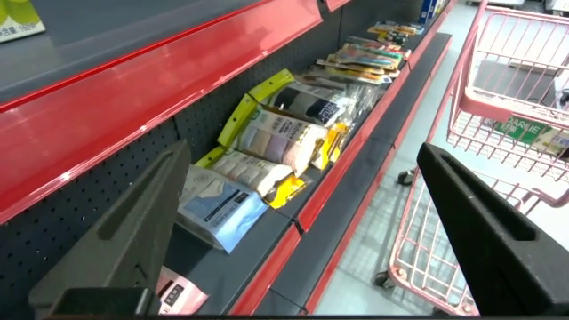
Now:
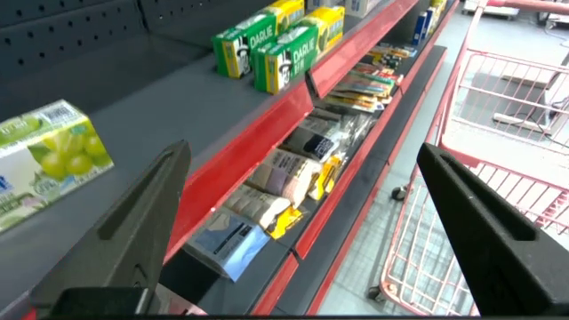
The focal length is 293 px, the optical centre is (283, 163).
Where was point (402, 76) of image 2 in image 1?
[409, 51]
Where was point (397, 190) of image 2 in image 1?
[404, 174]
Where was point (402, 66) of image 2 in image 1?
[409, 42]
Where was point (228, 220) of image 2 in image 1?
[221, 187]
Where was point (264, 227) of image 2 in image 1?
[262, 194]
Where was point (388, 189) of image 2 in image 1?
[394, 174]
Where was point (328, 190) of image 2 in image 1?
[333, 160]
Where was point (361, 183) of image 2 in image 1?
[366, 165]
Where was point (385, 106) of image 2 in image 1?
[392, 80]
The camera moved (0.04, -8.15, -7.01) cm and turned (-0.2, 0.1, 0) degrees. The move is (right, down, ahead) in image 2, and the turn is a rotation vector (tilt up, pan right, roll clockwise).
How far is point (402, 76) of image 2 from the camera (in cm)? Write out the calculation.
In image 1: (409, 51)
Lens distortion: small
Without the rotation = (409, 51) rotated by (0.2, -0.1, 0) degrees = (409, 50)
Shift in y = 50 - 76 = -26 px
Pixels from centre = 50 - 163 = -113 px
Depth = (focal length · move down - pixels from centre · move ahead) / shift = (293 · (-8.15) - (-113) · (-7.01)) / (-26) = (-2387.95 - 792.13) / (-26) = -3180.08 / (-26) = 122.3 cm
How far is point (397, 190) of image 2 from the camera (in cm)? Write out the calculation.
In image 1: (404, 174)
Lens distortion: small
Without the rotation = (404, 174) rotated by (0.2, -0.1, 0) degrees = (403, 173)
Shift in y = 173 - 190 = -17 px
Pixels from centre = 173 - 163 = 10 px
Depth = (focal length · move down - pixels from centre · move ahead) / shift = (293 · (-8.15) - 10 · (-7.01)) / (-17) = (-2387.95 - (-70.1)) / (-17) = -2317.85 / (-17) = 136.3 cm
